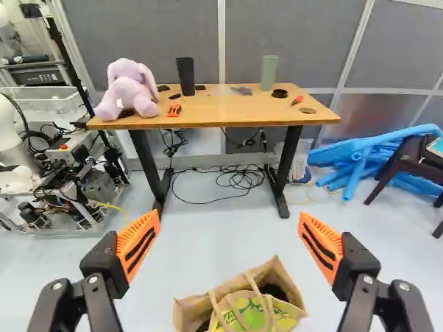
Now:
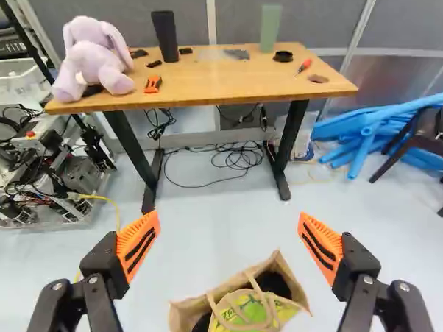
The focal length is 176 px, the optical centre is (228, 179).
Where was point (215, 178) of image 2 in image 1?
[219, 196]
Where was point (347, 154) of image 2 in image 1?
[342, 178]
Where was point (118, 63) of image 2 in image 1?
[148, 94]
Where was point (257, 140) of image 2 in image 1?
[259, 164]
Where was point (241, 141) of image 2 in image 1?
[243, 164]
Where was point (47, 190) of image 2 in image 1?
[71, 195]
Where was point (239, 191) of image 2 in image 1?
[241, 208]
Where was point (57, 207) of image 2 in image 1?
[75, 214]
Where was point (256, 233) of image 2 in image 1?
[256, 248]
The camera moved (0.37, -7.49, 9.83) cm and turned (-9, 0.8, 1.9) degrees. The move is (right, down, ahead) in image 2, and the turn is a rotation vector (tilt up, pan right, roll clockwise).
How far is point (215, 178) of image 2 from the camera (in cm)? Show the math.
In image 1: (219, 196)
Lens distortion: small
With the camera's turn undone = (219, 196) rotated by (9, -0.8, -1.9) degrees = (217, 169)
Disparity in y = 169 - 178 = -9 px, too small to triangulate
Estimated depth: about 127.4 cm
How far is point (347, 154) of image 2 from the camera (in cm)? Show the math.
In image 1: (342, 178)
Lens distortion: small
With the camera's turn undone = (342, 178) rotated by (9, -0.8, -1.9) degrees = (340, 146)
Disparity in y = 146 - 154 = -8 px, too small to triangulate
Estimated depth: about 132.4 cm
